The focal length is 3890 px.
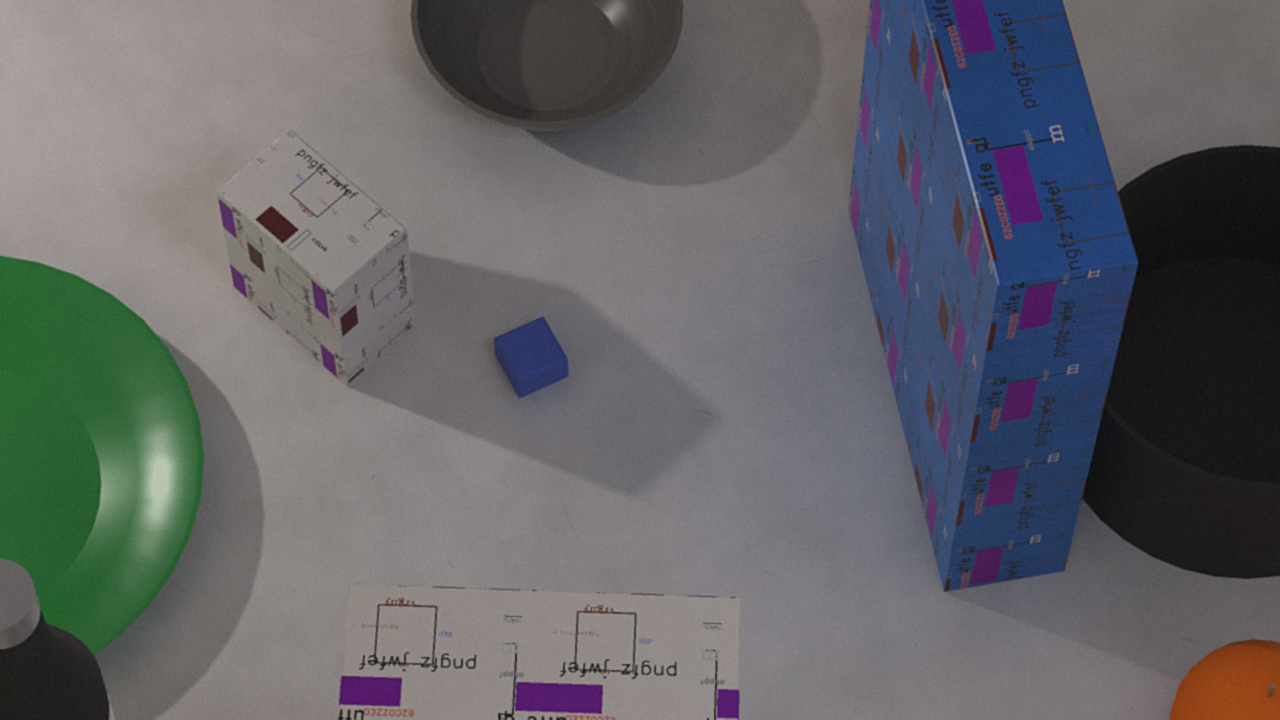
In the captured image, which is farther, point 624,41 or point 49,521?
point 624,41

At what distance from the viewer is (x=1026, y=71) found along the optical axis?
1.52 metres

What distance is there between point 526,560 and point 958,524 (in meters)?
0.20

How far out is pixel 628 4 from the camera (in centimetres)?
185.4

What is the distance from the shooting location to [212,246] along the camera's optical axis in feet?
5.92

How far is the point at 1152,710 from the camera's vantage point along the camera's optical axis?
169.6 centimetres

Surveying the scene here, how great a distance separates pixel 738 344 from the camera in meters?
1.78

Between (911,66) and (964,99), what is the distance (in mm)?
73

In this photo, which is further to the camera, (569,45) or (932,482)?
(569,45)

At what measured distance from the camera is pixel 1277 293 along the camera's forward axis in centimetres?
179.0

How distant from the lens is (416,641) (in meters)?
1.48

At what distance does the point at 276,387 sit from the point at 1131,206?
39.4cm

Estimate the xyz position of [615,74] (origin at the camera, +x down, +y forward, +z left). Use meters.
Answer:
(-0.135, 1.843, 0.012)

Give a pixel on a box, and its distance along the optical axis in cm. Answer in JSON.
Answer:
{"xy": [318, 256], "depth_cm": 170.1}

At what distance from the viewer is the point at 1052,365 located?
1.54 meters

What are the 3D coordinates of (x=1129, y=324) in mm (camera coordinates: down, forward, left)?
(-16, 1782, -224)

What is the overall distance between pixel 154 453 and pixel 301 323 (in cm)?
8.8
